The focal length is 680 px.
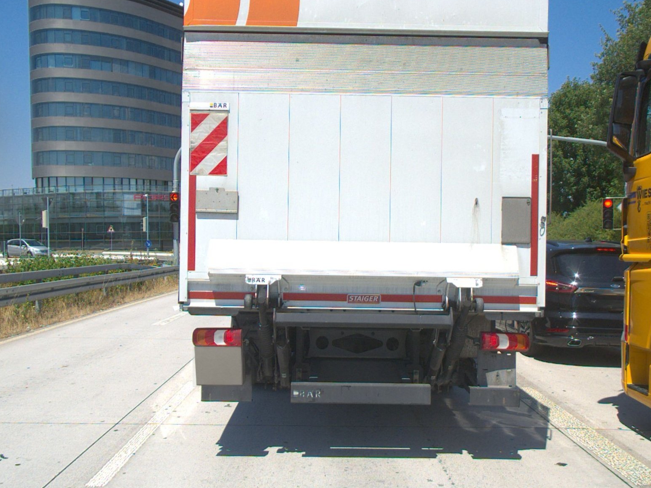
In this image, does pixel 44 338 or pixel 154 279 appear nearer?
pixel 44 338

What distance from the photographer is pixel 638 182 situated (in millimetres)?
5809

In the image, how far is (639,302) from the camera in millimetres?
5728

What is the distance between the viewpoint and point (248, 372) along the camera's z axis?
5.00m

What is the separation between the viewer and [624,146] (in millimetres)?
5692

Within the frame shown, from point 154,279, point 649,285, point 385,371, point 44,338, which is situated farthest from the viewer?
point 154,279

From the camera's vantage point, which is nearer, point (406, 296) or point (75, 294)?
point (406, 296)

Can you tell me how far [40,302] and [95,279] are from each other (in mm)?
2261

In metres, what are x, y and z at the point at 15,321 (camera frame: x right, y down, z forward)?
(-5.19, 1.23, 11.39)

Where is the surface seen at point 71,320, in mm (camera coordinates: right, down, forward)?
(-4961, 1435, 13313)

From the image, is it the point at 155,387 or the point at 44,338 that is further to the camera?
the point at 44,338

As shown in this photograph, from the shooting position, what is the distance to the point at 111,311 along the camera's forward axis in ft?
49.8

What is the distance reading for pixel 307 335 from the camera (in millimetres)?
4902

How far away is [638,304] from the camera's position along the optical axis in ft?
18.9

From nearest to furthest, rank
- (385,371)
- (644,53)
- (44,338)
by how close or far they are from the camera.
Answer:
1. (385,371)
2. (644,53)
3. (44,338)

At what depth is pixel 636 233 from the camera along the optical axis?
5860 millimetres

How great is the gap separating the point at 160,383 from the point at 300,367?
291cm

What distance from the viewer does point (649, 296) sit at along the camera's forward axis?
5.52m

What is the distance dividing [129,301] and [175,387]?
10573 millimetres

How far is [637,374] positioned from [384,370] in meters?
2.33

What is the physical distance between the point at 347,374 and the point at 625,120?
3.05 m

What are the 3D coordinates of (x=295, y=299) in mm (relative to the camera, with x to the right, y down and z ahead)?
(-202, 362, 4632)

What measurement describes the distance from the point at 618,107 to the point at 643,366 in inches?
83.5
